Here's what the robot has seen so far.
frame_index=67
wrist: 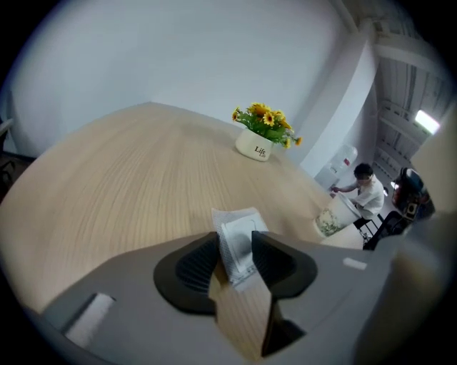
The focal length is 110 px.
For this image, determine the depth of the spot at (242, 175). about 23 centimetres
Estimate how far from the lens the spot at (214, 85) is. about 54 centimetres
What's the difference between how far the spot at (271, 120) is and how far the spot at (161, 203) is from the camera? about 13 centimetres
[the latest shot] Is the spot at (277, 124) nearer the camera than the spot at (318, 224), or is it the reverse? the spot at (318, 224)
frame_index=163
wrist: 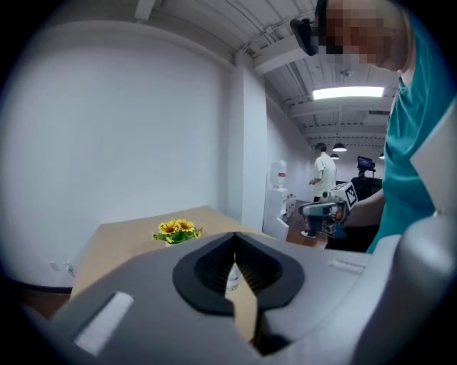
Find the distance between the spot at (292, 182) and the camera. about 298 centimetres
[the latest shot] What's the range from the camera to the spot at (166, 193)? about 83 centimetres
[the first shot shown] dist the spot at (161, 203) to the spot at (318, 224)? about 28 centimetres
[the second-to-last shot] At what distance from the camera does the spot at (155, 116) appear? about 32 centimetres
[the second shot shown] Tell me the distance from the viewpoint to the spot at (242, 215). about 119 centimetres
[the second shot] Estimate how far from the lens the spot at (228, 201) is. about 132 centimetres
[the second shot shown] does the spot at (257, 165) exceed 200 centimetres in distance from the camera no
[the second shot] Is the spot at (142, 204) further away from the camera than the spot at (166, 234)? yes
